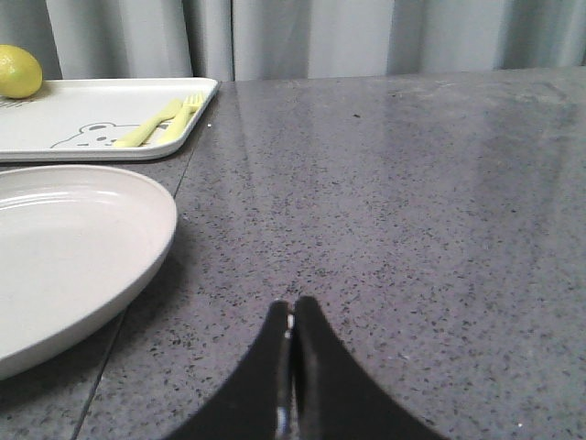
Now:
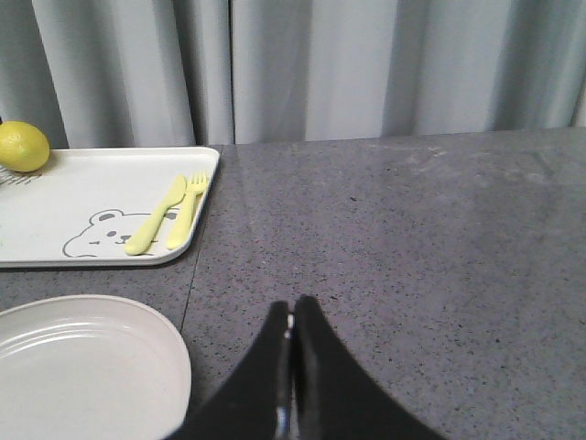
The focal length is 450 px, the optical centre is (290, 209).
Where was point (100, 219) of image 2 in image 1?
[90, 129]
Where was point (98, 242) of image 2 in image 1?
[87, 144]
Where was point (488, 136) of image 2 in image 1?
[496, 72]
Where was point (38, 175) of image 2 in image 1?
[30, 101]
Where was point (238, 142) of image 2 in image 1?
[238, 79]
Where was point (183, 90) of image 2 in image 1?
[181, 21]
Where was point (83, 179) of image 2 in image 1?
[76, 103]
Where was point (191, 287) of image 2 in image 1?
[183, 176]
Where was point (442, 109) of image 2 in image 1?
[449, 47]
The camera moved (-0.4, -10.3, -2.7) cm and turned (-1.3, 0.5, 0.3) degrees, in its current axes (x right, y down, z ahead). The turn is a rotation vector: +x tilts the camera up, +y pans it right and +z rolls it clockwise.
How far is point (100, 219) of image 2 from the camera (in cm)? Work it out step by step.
Same point in image 1: (90, 129)
Lens distortion: small
With the camera's turn undone = (90, 129) rotated by (1.3, -0.5, -0.3) degrees = (84, 119)
Parallax in y = 119 - 219 = -100 px
Pixels from centre = 119 - 209 = -90 px
Depth = (focal length * move down - pixels from centre * move ahead) / parallax = (450 * (-10.3) - (-90) * (-2.7)) / (-100) = (-4635 - 243) / (-100) = -4878 / (-100) = 48.8 cm
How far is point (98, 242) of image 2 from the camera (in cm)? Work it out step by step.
Same point in image 1: (87, 144)
Lens distortion: small
With the camera's turn undone = (87, 144) rotated by (1.3, -0.5, -0.3) degrees = (81, 134)
Parallax in y = 134 - 242 = -108 px
Pixels from centre = 134 - 209 = -75 px
Depth = (focal length * move down - pixels from centre * move ahead) / parallax = (450 * (-10.3) - (-75) * (-2.7)) / (-108) = (-4635 - 202.5) / (-108) = -4837.5 / (-108) = 44.8 cm
